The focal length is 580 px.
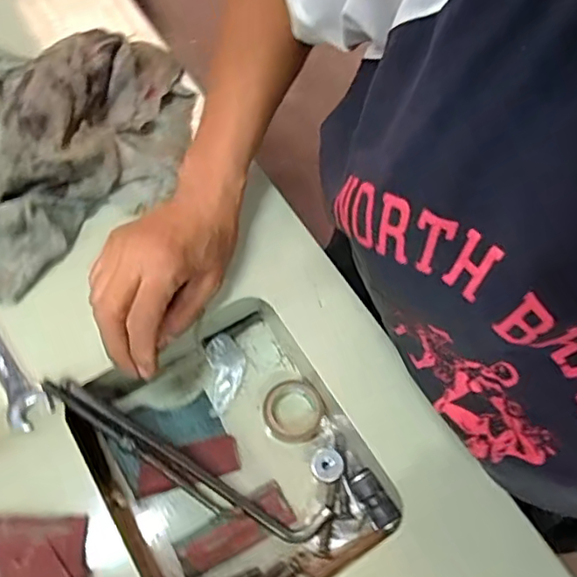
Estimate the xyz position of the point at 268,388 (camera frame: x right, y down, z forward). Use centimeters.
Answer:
(-1.5, 7.8, 45.1)

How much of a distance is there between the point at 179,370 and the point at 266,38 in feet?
0.84

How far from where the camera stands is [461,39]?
230 millimetres

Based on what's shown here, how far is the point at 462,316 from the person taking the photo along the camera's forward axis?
0.28 m

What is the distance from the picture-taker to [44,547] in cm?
33.7

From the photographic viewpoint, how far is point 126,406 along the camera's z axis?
17.14 inches

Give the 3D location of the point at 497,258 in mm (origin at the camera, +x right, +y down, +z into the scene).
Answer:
(92, -13, 254)

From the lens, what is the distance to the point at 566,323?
0.780ft

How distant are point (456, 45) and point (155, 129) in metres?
0.31

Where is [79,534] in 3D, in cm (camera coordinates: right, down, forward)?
(-12.5, 14.7, 34.4)

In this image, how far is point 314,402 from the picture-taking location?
1.417 ft

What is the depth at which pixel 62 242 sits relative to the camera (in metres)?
0.43

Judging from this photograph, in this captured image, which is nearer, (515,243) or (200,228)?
(515,243)

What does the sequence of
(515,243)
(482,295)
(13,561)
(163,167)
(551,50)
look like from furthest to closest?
(163,167) > (13,561) > (482,295) > (515,243) > (551,50)

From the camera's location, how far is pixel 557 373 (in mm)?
267

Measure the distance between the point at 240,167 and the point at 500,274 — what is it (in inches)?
9.04

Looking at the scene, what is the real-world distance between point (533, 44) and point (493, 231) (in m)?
0.07

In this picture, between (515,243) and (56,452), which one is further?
(56,452)

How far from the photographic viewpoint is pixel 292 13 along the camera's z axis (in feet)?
1.29

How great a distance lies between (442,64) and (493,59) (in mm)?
23

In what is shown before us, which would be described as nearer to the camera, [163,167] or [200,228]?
[200,228]

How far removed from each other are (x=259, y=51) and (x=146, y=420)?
282 mm

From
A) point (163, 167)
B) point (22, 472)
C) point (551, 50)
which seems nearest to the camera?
point (551, 50)
